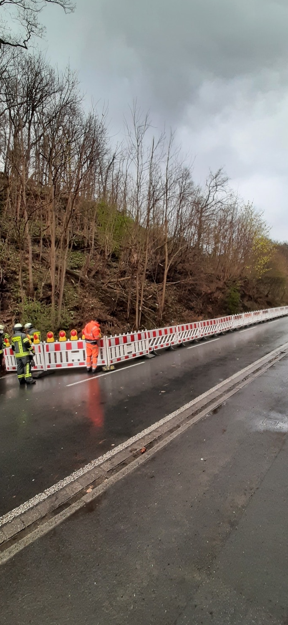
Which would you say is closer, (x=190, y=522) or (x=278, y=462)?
(x=190, y=522)

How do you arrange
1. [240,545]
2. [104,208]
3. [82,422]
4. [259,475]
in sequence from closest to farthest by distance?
[240,545] < [259,475] < [82,422] < [104,208]

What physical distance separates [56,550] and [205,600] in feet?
4.45

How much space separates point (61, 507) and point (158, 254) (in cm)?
2136

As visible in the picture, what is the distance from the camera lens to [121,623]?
6.71 ft

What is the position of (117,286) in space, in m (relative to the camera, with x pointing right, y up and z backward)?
(-1.81, 1.82, -20.01)

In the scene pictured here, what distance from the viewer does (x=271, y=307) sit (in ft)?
134

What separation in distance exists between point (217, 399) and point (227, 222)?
28247 mm

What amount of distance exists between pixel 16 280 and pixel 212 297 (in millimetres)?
19866

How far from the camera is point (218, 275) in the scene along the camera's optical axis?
31046mm

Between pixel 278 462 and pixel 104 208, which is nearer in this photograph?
pixel 278 462

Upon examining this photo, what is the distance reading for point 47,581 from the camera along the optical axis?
2.37 metres

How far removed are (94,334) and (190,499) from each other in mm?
6720

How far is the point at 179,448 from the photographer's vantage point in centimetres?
434

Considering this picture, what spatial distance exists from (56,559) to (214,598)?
136 centimetres

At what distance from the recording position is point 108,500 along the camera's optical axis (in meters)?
3.31

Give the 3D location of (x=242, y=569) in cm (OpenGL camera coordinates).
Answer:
(82, -214, -242)

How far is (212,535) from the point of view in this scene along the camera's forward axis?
9.08 ft

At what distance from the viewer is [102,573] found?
242 cm

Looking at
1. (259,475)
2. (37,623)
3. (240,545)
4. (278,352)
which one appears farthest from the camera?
(278,352)

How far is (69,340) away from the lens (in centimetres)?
1019

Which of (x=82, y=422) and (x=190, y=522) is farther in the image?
(x=82, y=422)

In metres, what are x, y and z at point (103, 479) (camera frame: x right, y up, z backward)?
(-0.51, -2.12, -3.68)
